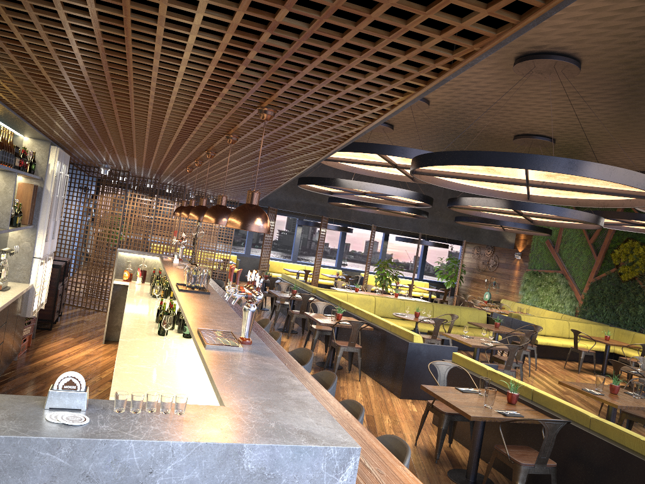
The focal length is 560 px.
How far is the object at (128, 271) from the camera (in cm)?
837.3
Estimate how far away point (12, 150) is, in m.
5.152
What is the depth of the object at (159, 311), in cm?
563.6
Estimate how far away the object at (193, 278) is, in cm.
497.3
